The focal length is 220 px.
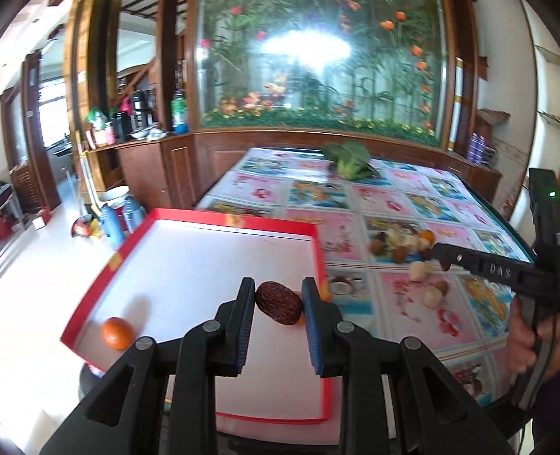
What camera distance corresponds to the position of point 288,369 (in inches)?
6.51

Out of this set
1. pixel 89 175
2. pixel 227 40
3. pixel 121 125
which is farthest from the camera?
pixel 89 175

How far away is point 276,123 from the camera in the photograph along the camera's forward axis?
1317mm

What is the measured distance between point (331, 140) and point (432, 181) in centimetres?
81.0

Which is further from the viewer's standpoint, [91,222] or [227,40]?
[91,222]

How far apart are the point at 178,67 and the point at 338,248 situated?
1.687 m

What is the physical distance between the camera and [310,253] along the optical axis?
301mm

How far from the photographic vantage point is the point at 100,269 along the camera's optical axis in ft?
3.887

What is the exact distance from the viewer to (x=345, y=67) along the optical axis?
43.37 inches

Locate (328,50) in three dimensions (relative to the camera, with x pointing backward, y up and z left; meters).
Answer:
(-1.046, 1.092, -0.307)

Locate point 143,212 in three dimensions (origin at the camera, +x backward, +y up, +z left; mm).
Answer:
(-1409, 114, 993)

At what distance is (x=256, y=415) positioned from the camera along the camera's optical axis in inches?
5.08

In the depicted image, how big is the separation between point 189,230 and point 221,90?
1299 millimetres

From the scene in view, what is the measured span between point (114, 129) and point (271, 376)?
5.680 feet

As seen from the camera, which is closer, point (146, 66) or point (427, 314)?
point (427, 314)

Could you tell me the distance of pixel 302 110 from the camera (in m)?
1.283

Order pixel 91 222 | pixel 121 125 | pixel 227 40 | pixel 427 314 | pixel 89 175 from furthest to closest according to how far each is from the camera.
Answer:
pixel 91 222 → pixel 89 175 → pixel 121 125 → pixel 227 40 → pixel 427 314

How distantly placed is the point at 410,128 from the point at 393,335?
4.989 ft

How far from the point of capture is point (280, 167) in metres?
0.606

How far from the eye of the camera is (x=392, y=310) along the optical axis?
22.4cm

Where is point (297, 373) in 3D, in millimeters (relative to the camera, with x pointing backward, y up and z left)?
(-163, -125, -16)

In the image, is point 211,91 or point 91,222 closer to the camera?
point 211,91

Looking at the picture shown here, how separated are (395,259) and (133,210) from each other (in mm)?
1585
